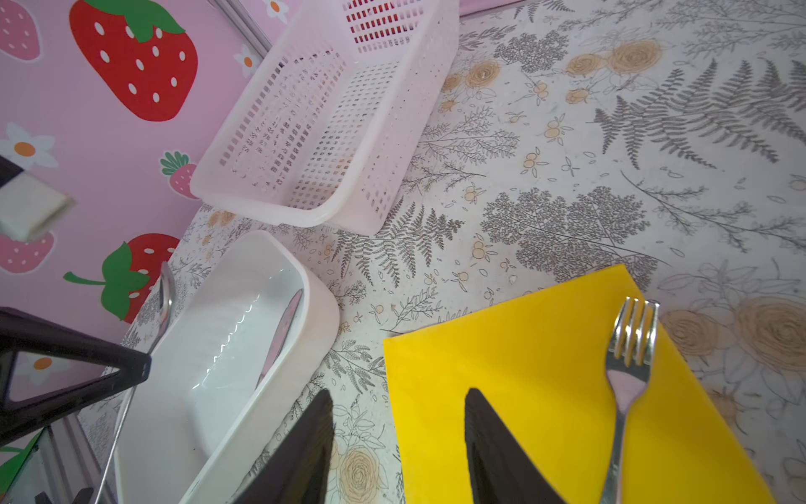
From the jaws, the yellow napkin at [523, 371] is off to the right as seen in the photo.
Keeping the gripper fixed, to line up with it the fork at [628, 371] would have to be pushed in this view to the left.
